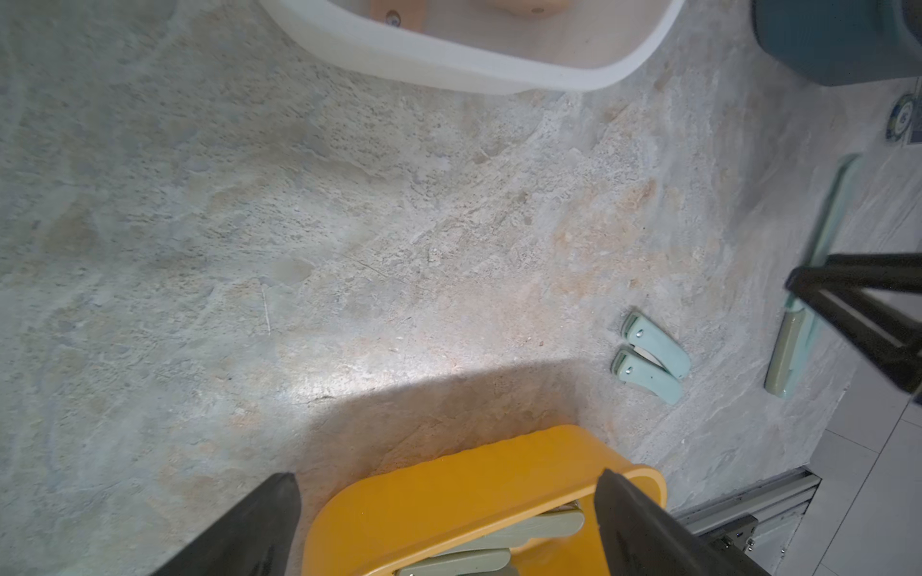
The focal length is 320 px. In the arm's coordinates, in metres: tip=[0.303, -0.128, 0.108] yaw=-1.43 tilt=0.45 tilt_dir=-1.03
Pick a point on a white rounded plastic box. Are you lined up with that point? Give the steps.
White rounded plastic box: pixel (616, 30)
Spot straight below the gripper: (378, 349)
Offset right in the picture ≈ 0.091 m
Offset up in the picture ≈ 0.135 m
Picture right, in the arm's axes = (cos(yaw), sin(yaw)) = (cos(-1.43), sin(-1.43)) = (0.140, -0.990)
Picture up, in the arm's axes = (-sin(yaw), cos(yaw)) = (0.990, 0.140)
Move = offset right × picture right + offset up × picture up = 0.091 × (0.140, -0.990) + 0.135 × (0.990, 0.140) = (0.146, -0.071) m
New position = tip + move = (0.303, -0.128) + (0.146, -0.071) = (0.449, -0.199) m
Distance to move = √(0.146² + (-0.071)²) = 0.162 m
Lined up (within 0.02 m)? 0.162 ≥ 0.02, so no
